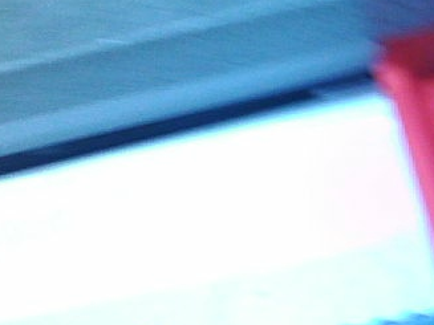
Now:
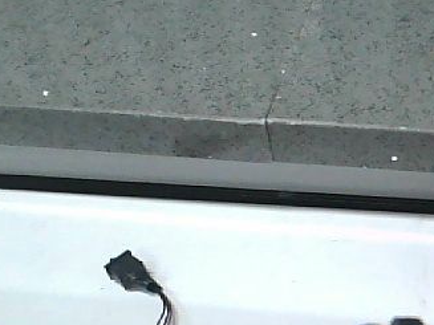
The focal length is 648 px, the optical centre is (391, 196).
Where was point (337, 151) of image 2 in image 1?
[51, 88]
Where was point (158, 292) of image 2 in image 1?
out of view
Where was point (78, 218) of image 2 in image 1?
out of view
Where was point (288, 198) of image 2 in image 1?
[41, 150]
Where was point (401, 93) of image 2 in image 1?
out of view
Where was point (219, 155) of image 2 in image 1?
out of view
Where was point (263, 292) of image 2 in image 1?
[34, 284]
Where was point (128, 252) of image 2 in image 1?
out of view
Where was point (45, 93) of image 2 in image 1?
out of view
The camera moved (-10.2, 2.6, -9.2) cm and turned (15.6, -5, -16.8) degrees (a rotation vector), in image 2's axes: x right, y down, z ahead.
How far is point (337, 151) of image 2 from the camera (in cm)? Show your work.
In image 1: (51, 88)
Lens distortion: small
With the camera's turn undone = (51, 88) rotated by (-15.6, 5, 16.8) degrees = (145, 184)
Shift in x = 145 - 337 = -192 px
Pixels from centre = 145 - 391 = -246 px
Depth = (focal length × move right - pixels from centre × move ahead) / shift = (648 × (-10.2) - (-246) × (-9.2)) / (-192) = (-6609.6 - 2263.2) / (-192) = -8872.8 / (-192) = 46.2 cm
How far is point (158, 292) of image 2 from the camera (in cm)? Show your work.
In image 1: out of view, so can't triangulate
Depth ≈ 46.1 cm
